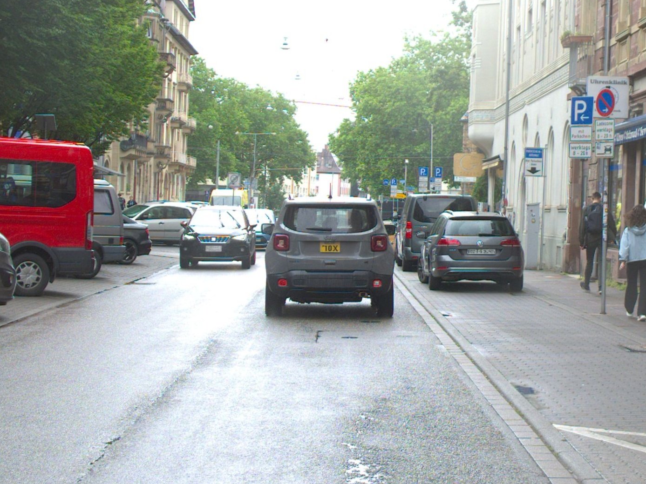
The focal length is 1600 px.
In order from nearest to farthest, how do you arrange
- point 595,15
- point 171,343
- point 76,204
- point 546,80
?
1. point 171,343
2. point 76,204
3. point 595,15
4. point 546,80

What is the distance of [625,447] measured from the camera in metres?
10.2

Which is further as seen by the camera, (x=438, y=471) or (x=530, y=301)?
(x=530, y=301)

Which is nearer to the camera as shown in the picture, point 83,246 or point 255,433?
point 255,433

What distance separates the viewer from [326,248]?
21206mm

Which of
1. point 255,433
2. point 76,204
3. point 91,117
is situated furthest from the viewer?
point 91,117

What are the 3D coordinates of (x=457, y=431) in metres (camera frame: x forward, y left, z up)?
(10.79, -0.91, -1.27)

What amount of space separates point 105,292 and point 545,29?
83.6 feet

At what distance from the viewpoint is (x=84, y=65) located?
138 feet

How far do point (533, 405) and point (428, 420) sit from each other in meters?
1.13

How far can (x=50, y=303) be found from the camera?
77.1ft

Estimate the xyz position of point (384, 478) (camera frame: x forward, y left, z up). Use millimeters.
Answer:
(8883, -344, -1306)

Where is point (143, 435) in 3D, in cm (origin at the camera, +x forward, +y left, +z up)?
(1062, 119, -128)

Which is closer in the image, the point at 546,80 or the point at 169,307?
the point at 169,307

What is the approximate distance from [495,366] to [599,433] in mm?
4476

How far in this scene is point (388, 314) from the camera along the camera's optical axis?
21.9 m

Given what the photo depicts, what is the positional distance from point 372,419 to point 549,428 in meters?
1.27

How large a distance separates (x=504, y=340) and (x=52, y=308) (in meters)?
7.26

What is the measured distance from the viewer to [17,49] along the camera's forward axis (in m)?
31.7

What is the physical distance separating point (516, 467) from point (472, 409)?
2.81m

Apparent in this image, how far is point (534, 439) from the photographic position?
413 inches

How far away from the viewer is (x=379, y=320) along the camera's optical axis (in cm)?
2108

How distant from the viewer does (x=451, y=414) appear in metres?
11.8
